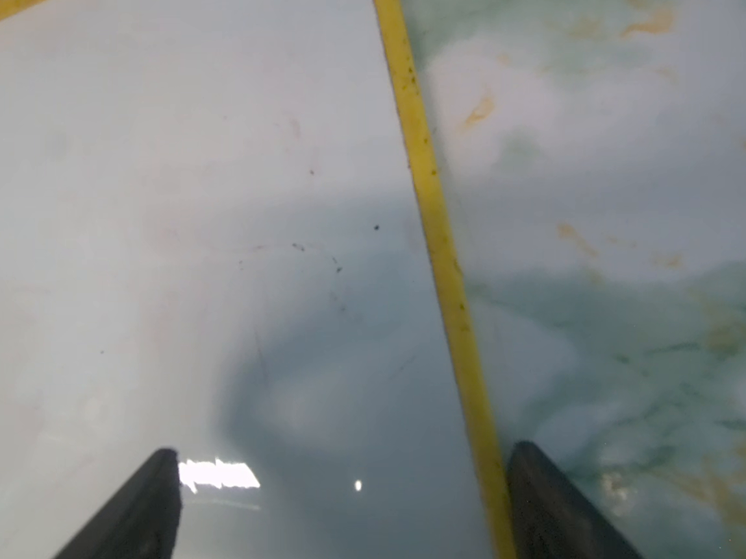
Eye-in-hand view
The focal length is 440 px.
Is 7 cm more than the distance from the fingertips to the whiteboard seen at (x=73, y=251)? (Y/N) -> N
